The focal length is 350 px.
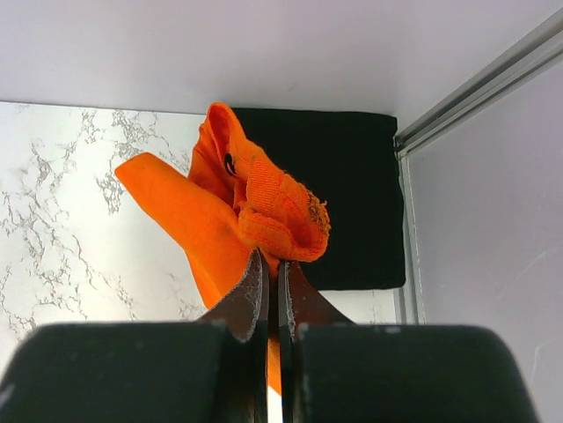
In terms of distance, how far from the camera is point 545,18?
12.25 inches

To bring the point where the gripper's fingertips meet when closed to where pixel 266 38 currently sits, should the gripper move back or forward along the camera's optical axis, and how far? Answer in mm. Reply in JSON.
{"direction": "forward", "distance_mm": 180}

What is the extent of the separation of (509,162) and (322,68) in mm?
232

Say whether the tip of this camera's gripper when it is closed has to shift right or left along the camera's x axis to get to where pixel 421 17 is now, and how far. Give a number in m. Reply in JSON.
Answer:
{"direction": "right", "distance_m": 0.130}

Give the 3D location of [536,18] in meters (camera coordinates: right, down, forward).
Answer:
(0.234, -0.177, 0.311)

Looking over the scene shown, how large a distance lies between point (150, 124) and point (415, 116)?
374 mm

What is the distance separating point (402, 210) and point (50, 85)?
18.53 inches

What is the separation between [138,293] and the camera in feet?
1.330

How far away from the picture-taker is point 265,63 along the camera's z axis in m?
0.368

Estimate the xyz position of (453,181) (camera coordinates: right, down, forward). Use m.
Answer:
(0.233, -0.041, 0.460)

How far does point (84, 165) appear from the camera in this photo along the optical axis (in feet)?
1.387

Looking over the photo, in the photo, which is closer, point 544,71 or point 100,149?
point 544,71

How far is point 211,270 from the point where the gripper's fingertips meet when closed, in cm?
2.9

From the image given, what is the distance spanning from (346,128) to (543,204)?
0.816 feet

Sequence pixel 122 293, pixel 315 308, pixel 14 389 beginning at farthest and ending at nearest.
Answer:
pixel 122 293
pixel 315 308
pixel 14 389

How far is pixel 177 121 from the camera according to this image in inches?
18.21

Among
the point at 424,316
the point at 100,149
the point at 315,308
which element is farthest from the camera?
the point at 424,316

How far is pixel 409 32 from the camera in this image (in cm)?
32.6

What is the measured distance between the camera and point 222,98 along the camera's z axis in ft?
1.435

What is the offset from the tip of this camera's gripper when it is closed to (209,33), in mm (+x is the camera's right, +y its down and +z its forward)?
(-64, -188, 173)

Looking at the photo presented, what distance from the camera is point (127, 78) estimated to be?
0.388 metres

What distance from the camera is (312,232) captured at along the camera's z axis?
140mm

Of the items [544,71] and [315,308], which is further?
[544,71]

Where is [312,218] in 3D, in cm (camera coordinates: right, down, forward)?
(1.3, 0.3, 14.1)

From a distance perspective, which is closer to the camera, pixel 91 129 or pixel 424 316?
pixel 91 129

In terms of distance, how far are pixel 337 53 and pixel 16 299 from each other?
438 mm

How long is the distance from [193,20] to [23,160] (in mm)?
275
